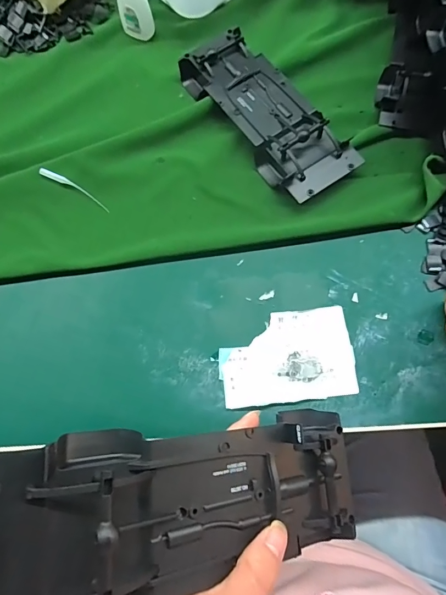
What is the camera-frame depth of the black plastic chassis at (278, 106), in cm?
34.8
